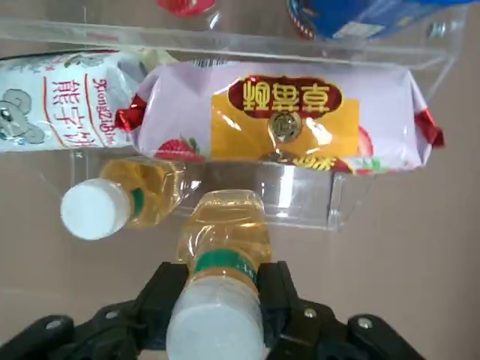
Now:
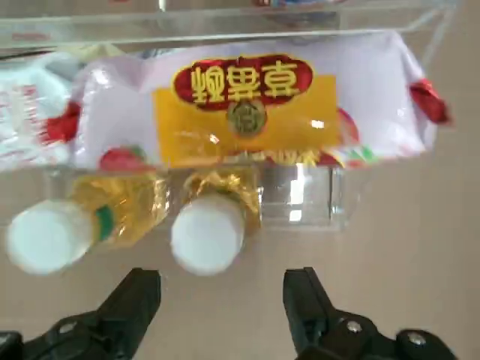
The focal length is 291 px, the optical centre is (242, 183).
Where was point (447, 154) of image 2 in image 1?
[435, 173]
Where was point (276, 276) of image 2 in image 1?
hidden
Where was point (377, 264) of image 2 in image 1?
[365, 265]
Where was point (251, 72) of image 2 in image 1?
[292, 90]
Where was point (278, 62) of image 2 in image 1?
[315, 84]
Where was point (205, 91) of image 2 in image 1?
[254, 101]
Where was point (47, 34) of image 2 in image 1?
[115, 37]
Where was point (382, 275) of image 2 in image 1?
[368, 275]
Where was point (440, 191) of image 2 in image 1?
[426, 205]
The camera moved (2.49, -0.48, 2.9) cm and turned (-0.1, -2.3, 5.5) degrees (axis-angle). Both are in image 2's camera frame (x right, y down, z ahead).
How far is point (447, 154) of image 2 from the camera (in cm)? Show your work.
Same point in image 1: (435, 173)
Lens distortion: small
Corrected for the turn = (435, 173) rotated by (0.1, 2.3, -5.5) degrees = (450, 153)
Disparity in x = 450 − 447 = 3 px, too small to triangulate
Depth by eye ≈ 29.1 cm
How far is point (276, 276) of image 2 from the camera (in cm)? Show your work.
Same point in image 1: hidden, so can't triangulate
Depth by eye ≈ 32.9 cm
